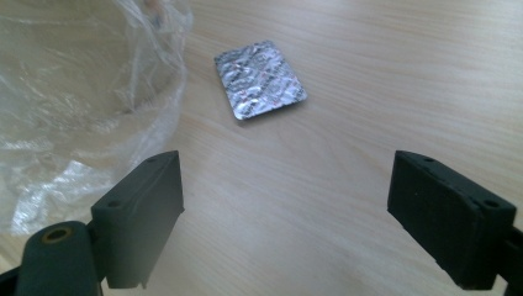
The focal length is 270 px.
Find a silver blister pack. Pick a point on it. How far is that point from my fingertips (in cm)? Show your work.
Where the fingertips would meet: pixel (282, 163), depth ≈ 11.2 cm
Silver blister pack: pixel (264, 88), depth ≈ 21.2 cm
Forward = object depth − fingertip depth = 21.2 − 11.2 = 10.0 cm
Right of the fingertips ≈ -0.6 cm
Down from the fingertips ≈ -5.4 cm
Total distance = √(forward² + right² + down²) = √(10.0² + (-0.6)² + (-5.4)²) = 11.4 cm
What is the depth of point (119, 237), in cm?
6.3
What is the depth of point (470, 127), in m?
0.181
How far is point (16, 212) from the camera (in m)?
0.170
